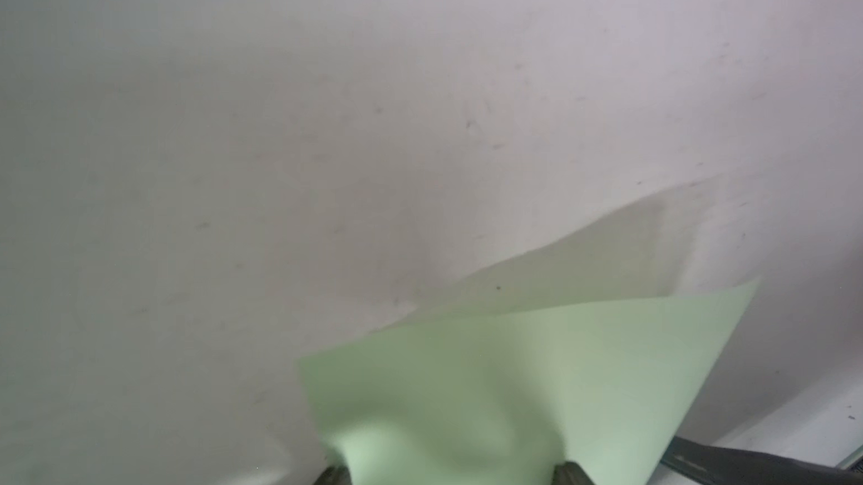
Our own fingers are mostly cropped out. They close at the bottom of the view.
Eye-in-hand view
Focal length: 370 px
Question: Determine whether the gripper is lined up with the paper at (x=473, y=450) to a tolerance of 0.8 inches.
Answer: yes

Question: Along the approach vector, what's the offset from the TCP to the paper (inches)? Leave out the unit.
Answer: 0.5

